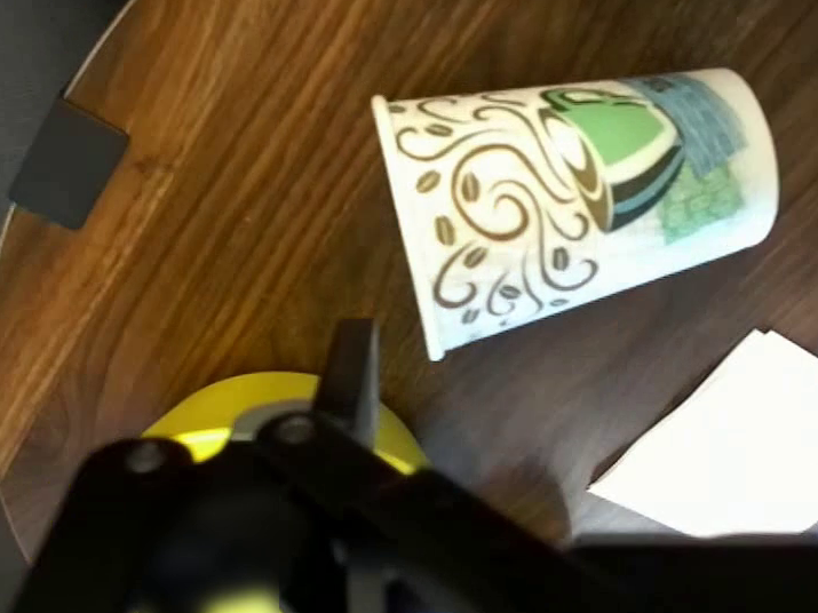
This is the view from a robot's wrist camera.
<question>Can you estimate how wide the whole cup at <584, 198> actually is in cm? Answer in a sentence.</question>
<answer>To fit around the whole cup at <584, 198>, the fingers should spread 6.0 centimeters.</answer>
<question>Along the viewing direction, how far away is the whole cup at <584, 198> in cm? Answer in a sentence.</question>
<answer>Looking through the camera, the whole cup at <584, 198> is about 21.6 centimeters away.</answer>
